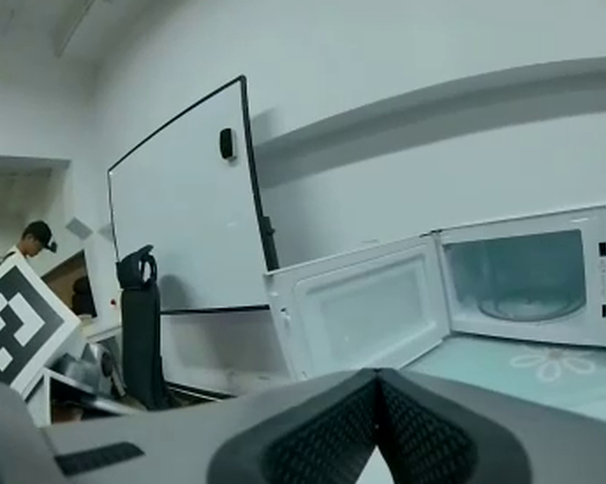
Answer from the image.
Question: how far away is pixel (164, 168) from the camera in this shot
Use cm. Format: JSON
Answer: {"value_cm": 128.5}

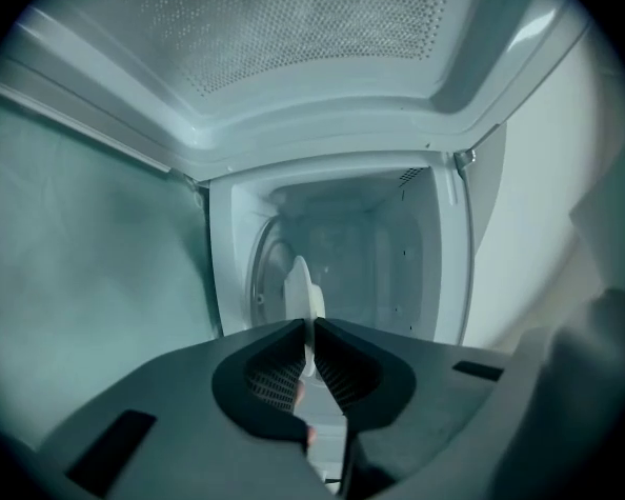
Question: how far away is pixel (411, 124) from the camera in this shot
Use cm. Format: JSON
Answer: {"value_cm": 7.1}

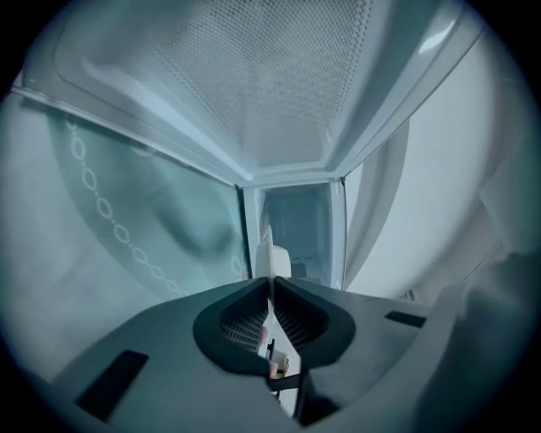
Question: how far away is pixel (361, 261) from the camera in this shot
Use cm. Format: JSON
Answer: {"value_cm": 95.0}

